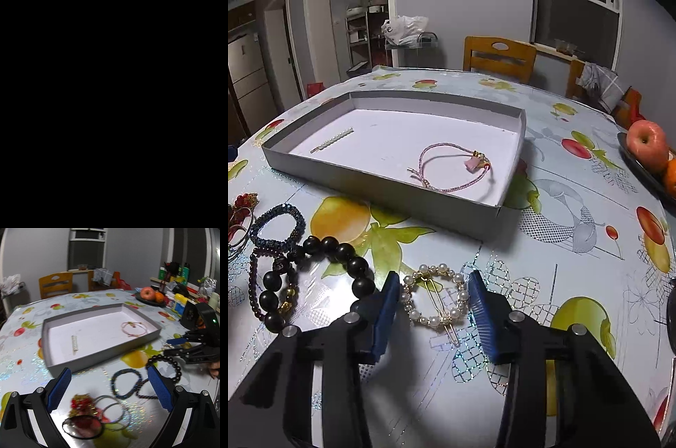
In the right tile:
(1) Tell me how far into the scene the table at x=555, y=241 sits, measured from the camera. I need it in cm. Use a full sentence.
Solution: From the look of it, the table at x=555, y=241 is 15.5 centimeters from the camera.
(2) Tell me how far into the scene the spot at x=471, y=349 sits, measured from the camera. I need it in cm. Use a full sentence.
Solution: From the look of it, the spot at x=471, y=349 is 10.3 centimeters from the camera.
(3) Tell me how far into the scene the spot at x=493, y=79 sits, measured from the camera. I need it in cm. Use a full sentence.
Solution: From the look of it, the spot at x=493, y=79 is 49.0 centimeters from the camera.
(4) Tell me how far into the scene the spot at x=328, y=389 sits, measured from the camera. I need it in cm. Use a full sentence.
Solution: From the look of it, the spot at x=328, y=389 is 3.8 centimeters from the camera.
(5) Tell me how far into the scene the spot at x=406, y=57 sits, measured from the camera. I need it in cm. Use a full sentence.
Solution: From the look of it, the spot at x=406, y=57 is 116.1 centimeters from the camera.
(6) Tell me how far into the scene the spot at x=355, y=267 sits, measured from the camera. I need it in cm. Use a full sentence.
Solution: From the look of it, the spot at x=355, y=267 is 11.8 centimeters from the camera.
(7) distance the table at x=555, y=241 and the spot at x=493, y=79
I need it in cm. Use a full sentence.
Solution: The spot at x=493, y=79 lies at a distance from the table at x=555, y=241 of about 53.9 centimeters.
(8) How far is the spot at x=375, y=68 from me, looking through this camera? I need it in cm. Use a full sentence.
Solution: The camera is separated from the spot at x=375, y=68 by 56.0 centimeters.
